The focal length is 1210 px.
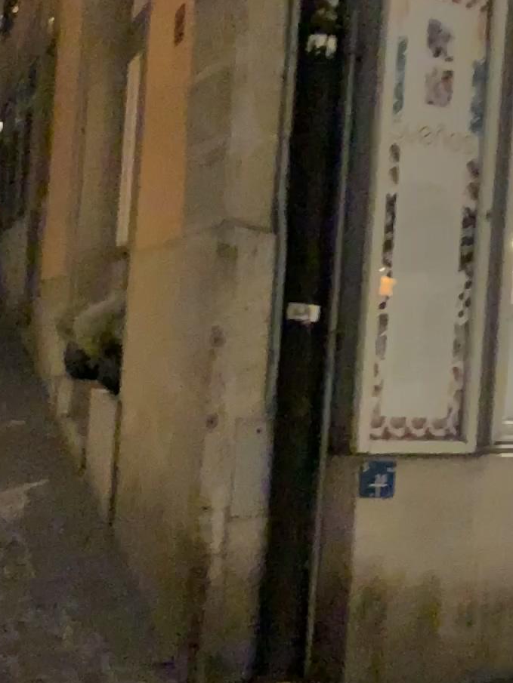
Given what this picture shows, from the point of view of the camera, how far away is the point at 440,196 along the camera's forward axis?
12.7ft

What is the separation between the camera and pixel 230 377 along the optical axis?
372 cm

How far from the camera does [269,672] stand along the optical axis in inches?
147

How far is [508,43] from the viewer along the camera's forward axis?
394cm

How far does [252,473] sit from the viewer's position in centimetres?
374

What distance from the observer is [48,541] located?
4899mm

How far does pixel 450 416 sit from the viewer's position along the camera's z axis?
396 cm

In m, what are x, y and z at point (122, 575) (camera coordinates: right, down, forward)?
(-0.51, 0.89, 4.60)

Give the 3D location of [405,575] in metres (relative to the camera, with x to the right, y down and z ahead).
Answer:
(0.47, 0.74, 3.80)

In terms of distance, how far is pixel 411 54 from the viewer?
381 centimetres

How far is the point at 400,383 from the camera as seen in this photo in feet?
12.5
